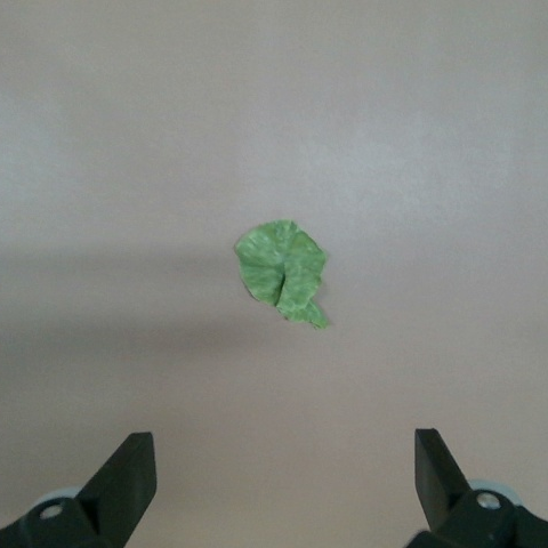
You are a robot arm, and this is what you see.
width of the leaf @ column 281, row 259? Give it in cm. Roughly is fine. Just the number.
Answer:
10
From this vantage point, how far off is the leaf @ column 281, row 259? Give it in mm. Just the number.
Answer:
538
